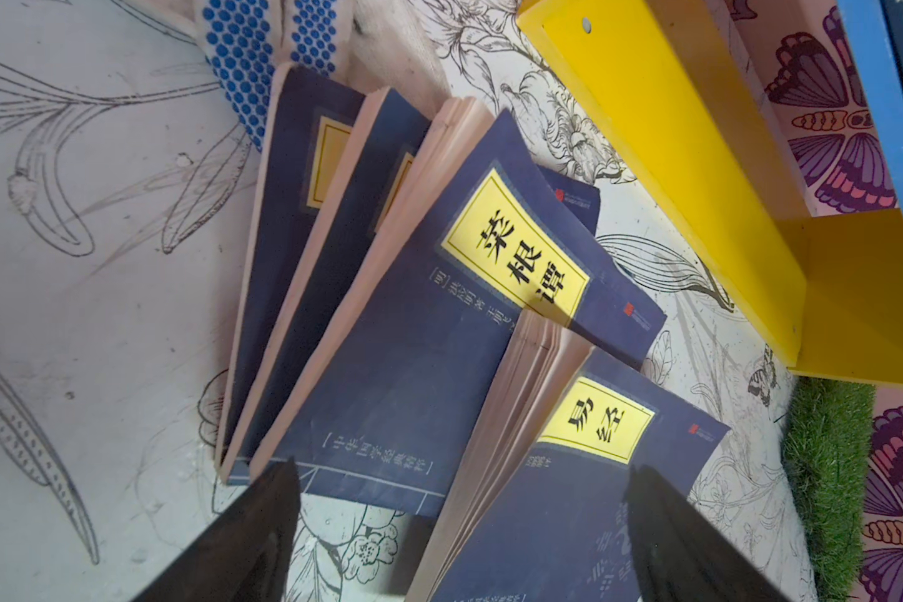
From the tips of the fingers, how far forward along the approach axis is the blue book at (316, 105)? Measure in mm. About 91 millimetres, forward only.
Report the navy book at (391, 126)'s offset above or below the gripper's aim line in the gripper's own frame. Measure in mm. It's 58 millimetres up.
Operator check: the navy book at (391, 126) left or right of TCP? Looks like left.
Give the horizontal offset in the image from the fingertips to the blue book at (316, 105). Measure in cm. Maybe 4.8 centimetres left.
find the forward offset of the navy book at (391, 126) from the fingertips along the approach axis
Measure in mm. It's 88 millimetres.
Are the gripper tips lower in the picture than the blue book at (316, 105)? Yes.
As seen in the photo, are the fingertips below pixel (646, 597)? No.
